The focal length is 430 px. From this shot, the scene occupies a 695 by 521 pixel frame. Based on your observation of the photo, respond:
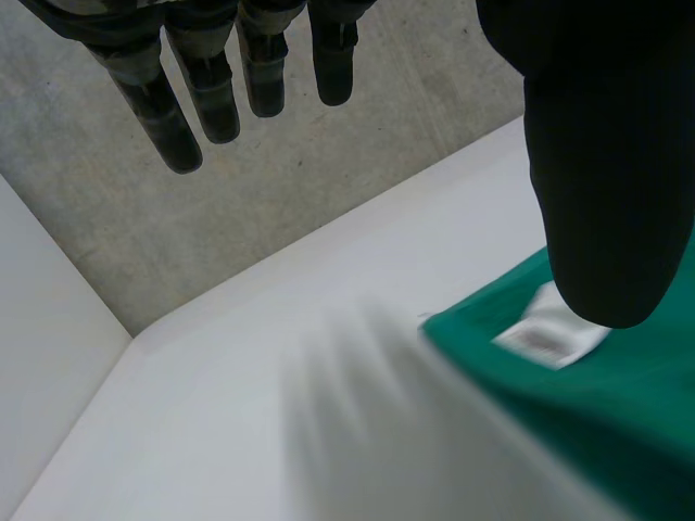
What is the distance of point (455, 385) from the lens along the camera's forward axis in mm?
230

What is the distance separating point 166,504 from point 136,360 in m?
0.328

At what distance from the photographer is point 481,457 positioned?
0.184m

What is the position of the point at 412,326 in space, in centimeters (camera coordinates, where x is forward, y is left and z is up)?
(30.6, -4.6, -4.5)

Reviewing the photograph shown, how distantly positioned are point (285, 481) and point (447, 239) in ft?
0.874

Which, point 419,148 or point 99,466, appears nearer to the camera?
point 99,466

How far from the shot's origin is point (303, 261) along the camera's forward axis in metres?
0.562

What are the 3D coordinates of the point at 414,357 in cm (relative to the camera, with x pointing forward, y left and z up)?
(27.1, -4.2, -6.0)

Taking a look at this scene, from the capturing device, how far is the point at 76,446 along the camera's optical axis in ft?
1.292

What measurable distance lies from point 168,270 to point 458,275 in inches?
18.59

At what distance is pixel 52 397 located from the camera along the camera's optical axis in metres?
0.441

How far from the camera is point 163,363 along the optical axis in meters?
0.482

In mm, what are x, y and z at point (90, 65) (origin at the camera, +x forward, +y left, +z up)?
(557, 340, 262)

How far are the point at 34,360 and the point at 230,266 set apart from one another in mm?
279

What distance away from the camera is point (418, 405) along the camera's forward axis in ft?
0.759

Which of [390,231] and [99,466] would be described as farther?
[390,231]

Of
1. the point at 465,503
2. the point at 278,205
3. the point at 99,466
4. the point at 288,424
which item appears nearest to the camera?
the point at 465,503

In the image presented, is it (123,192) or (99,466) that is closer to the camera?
(99,466)

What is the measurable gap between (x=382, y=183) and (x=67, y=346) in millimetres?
478

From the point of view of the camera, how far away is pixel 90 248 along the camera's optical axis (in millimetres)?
618

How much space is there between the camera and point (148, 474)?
0.294 meters

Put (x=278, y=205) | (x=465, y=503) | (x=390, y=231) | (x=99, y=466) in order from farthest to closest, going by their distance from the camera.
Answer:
(x=278, y=205)
(x=390, y=231)
(x=99, y=466)
(x=465, y=503)

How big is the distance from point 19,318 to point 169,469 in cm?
30.6
